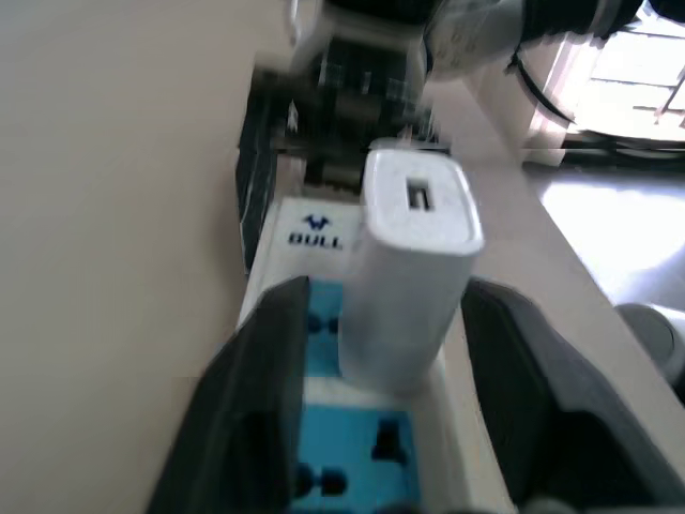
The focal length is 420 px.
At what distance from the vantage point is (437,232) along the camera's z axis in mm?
81

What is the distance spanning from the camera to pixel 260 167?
0.157m

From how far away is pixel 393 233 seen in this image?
0.080 meters

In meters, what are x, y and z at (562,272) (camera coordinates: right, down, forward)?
(0.097, 0.006, 0.185)

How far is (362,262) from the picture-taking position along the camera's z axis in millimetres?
86

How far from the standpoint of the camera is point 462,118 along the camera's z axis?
0.297 meters

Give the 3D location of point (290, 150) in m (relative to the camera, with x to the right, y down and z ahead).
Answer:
(-0.023, -0.048, 0.184)

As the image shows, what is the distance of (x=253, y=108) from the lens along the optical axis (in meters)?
0.165

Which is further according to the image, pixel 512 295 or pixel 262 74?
pixel 262 74

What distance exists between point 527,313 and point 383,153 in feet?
0.160

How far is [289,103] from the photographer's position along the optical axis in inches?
6.67

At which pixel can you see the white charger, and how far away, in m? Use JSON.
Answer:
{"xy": [413, 258], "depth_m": 0.079}

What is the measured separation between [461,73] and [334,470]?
249 millimetres

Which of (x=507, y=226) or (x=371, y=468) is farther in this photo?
(x=507, y=226)

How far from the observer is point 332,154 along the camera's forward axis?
0.187 metres

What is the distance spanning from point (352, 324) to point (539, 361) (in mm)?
42

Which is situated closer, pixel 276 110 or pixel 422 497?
pixel 422 497

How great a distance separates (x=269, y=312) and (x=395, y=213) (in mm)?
32
